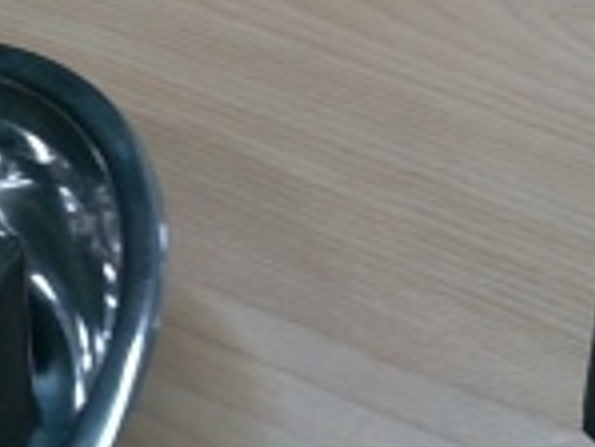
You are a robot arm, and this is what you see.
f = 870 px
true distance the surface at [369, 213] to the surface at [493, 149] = 3.2 centimetres.
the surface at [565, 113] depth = 20.1 centimetres.
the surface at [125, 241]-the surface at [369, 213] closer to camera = The surface at [125, 241].
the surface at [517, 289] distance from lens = 17.5 centimetres.
